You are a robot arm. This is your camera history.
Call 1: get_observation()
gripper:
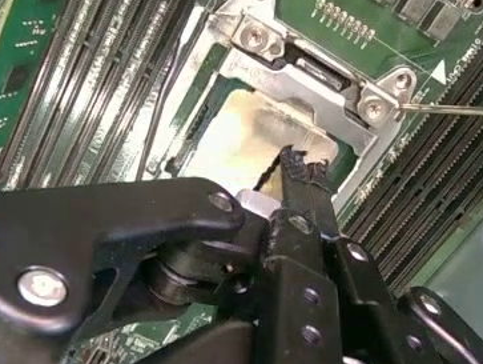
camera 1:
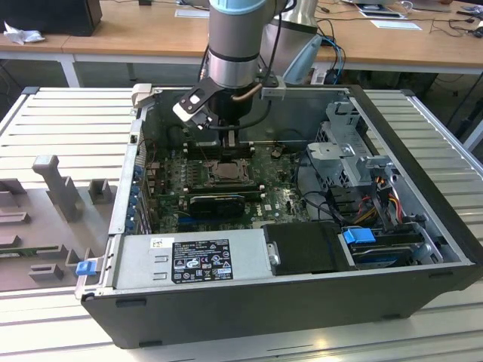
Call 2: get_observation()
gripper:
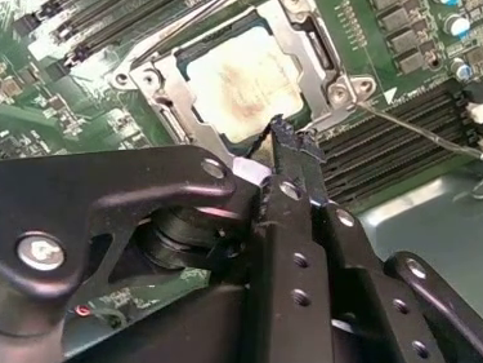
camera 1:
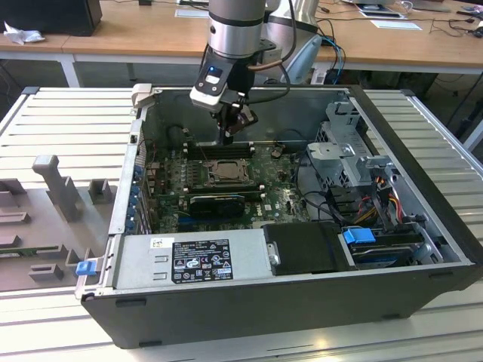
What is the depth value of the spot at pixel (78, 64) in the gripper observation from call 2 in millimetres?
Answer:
222 mm from the camera.
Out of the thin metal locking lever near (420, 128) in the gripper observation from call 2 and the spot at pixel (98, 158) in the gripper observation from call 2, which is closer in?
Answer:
Should be the spot at pixel (98, 158) in the gripper observation from call 2.
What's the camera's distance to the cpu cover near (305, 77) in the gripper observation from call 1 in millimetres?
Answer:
I'd say 173 mm.
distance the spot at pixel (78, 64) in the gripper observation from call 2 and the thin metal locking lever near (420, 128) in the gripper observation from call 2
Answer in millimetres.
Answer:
Looks like 158 mm.
